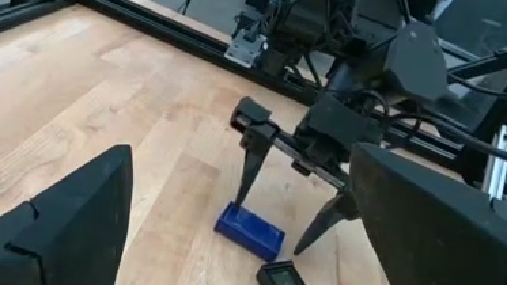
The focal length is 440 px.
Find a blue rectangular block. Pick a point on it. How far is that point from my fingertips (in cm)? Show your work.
Where the fingertips would meet: at (240, 158), depth ≈ 11.0 cm
Blue rectangular block: at (242, 227), depth ≈ 40.7 cm
Ahead = object depth − fingertip depth = 40.7 − 11.0 = 29.7 cm
Right of the fingertips ≈ 3.0 cm
Down from the fingertips ≈ 11.6 cm
Total distance = √(ahead² + right² + down²) = √(29.7² + 3.0² + 11.6²) = 32.0 cm
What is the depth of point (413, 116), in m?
0.40
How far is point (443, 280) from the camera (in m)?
0.07
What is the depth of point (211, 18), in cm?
340.8
